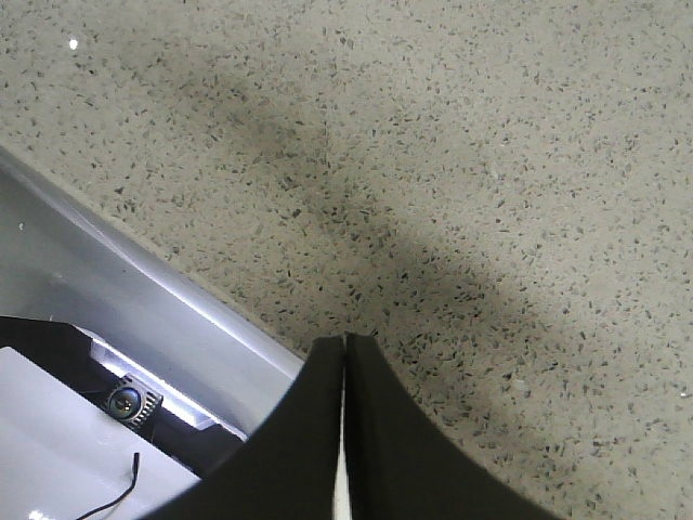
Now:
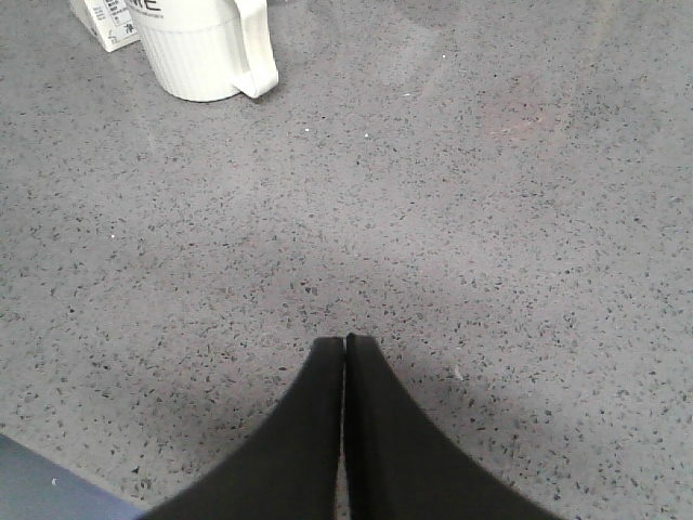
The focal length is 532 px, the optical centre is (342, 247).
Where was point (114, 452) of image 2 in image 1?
[95, 166]
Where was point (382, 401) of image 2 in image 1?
on the gripper
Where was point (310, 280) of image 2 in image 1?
[347, 29]
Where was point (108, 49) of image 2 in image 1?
out of view
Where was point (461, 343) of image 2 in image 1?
[505, 141]
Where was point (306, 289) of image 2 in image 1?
[341, 40]
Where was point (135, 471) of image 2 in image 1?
[118, 191]
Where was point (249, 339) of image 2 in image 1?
[265, 81]
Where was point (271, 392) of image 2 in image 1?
[282, 145]
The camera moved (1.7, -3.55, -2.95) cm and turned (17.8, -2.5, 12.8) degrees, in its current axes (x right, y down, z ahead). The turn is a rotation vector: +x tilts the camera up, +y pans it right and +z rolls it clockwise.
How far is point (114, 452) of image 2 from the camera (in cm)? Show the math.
Match in image 1: (95, 166)
Lens distortion: small
With the camera's turn undone = (95, 166) rotated by (-17.8, 2.5, -12.8) degrees = (126, 386)
Shift in y = 386 - 452 = -66 px
Pixels from centre = 386 - 247 = 139 px
Depth = (focal length * move down - pixels from centre * move ahead) / shift = (532 * (-3.55) - 139 * (-2.95)) / (-66) = (-1888.6 - (-410.05)) / (-66) = -1478.55 / (-66) = 22.4 cm
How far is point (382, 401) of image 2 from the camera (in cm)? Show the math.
Match in image 1: it moves with the camera, so can't triangulate
Depth by eye ≈ 8.3 cm
